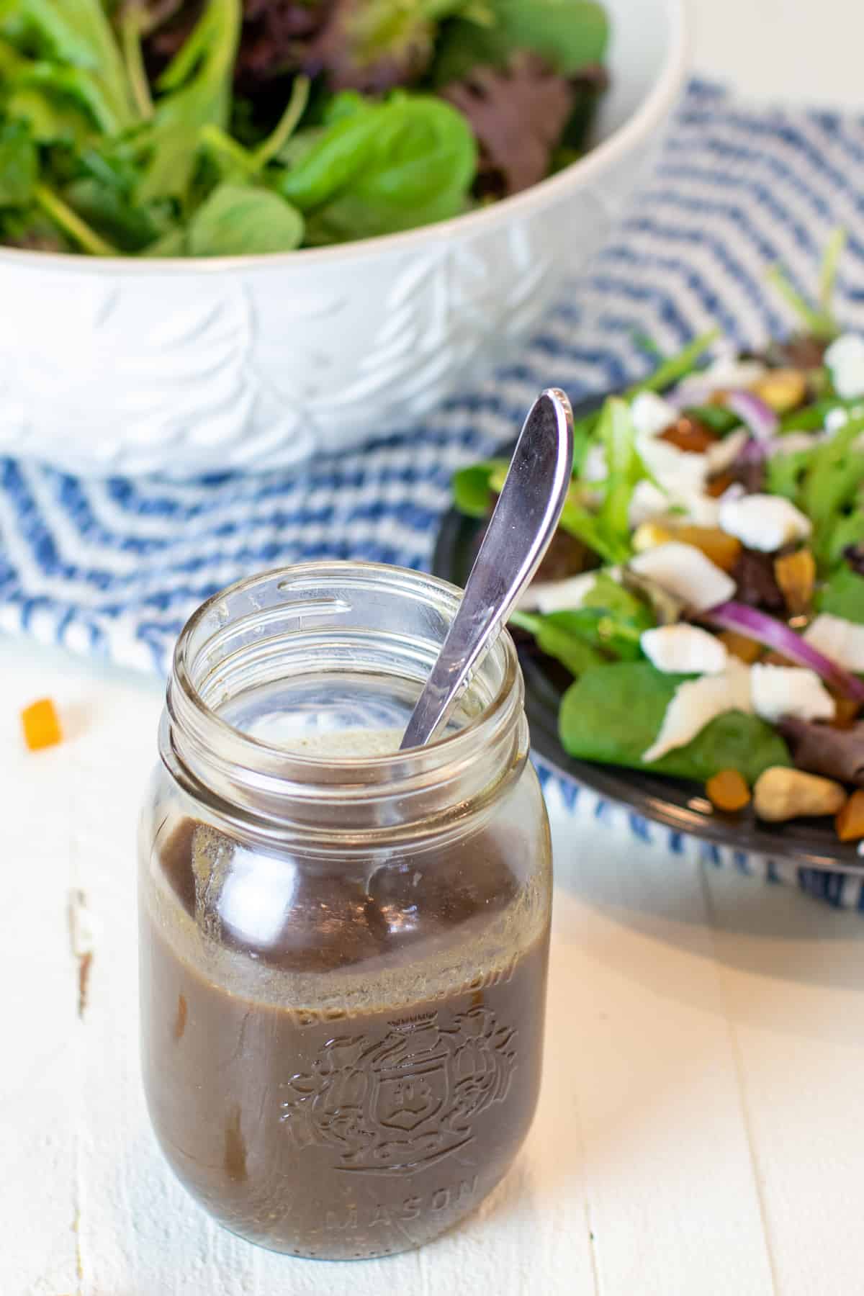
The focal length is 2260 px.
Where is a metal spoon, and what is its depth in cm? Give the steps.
Pixel: (502, 556)
Edge pixels: (421, 745), (567, 398)
Size in the image = √((567 - 421)² + (745 - 398)²) = 376 px
True size ≈ 7.3 cm
Depth = focal length × true size / size in the image = 2260 × 7.3 / 376 = 43.9 cm
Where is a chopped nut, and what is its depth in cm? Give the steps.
Pixel: (795, 795)
Edge pixels: (753, 793), (844, 796)
Size in the image = √((844 - 753)² + (796 - 793)²) = 91 px
True size ≈ 2.2 cm
Depth = focal length × true size / size in the image = 2260 × 2.2 / 91 = 54.6 cm
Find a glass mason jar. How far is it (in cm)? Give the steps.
Pixel: (342, 915)
Edge pixels: (332, 563), (348, 1257)
Size in the image = √((348 - 332)² + (1257 - 563)²) = 694 px
True size ≈ 13.8 cm
Depth = focal length × true size / size in the image = 2260 × 13.8 / 694 = 44.9 cm
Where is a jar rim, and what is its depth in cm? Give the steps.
Pixel: (314, 770)
Edge pixels: (168, 708), (521, 703)
Size in the image = √((521 - 168)² + (708 - 703)²) = 353 px
True size ≈ 6.7 cm
Depth = focal length × true size / size in the image = 2260 × 6.7 / 353 = 42.9 cm
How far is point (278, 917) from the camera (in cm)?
43.1
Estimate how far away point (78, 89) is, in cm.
70.4
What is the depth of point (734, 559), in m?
0.61
